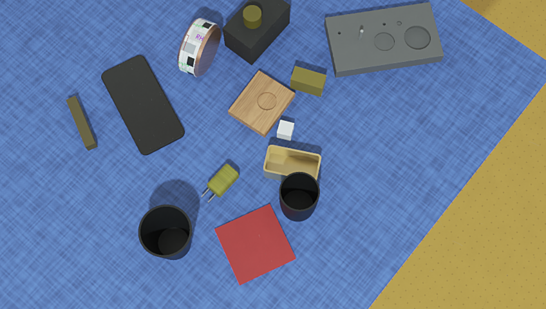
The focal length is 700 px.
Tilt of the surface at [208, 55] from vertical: 0°
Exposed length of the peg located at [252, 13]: 2.2cm
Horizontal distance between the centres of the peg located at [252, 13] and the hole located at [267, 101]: 11.5cm
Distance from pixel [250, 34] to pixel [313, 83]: 11.9cm
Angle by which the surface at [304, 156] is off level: 89°
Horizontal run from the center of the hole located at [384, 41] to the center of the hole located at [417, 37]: 5.2cm
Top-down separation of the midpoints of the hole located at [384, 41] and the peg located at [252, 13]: 20.3cm
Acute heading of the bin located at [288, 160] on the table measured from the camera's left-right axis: 12°
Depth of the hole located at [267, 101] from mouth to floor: 0.5cm
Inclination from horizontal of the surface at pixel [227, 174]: 1°
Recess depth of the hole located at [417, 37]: 0.7cm
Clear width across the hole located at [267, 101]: 3.0cm
